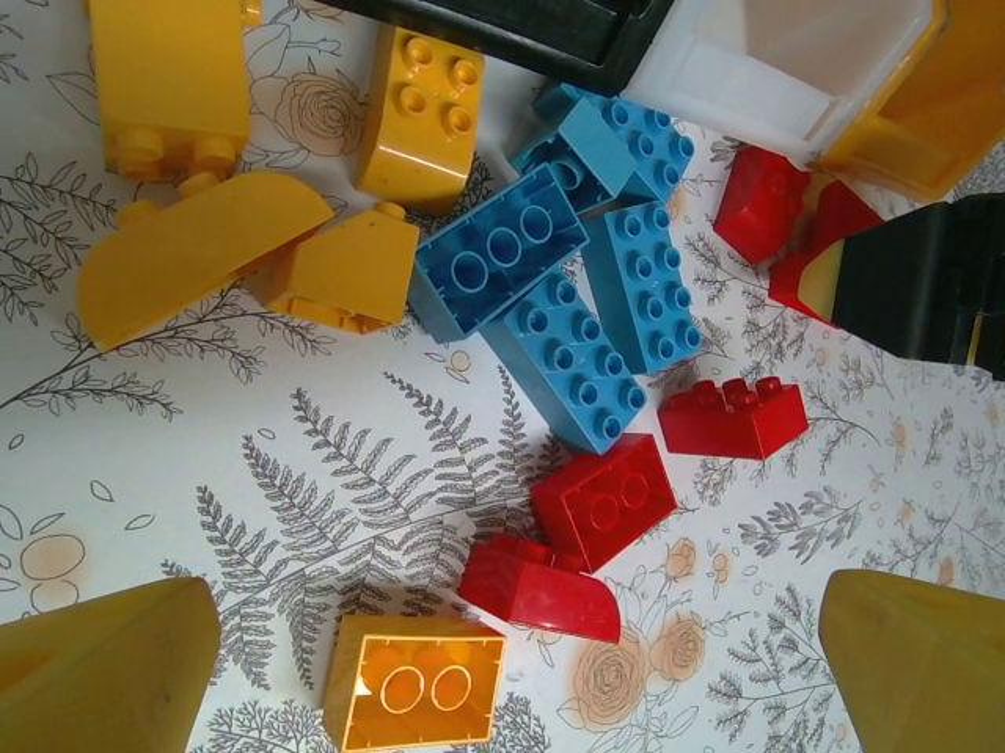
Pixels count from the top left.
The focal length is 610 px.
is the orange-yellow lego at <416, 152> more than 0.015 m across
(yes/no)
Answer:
yes
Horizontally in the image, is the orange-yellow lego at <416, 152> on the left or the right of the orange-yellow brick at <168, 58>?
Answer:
right
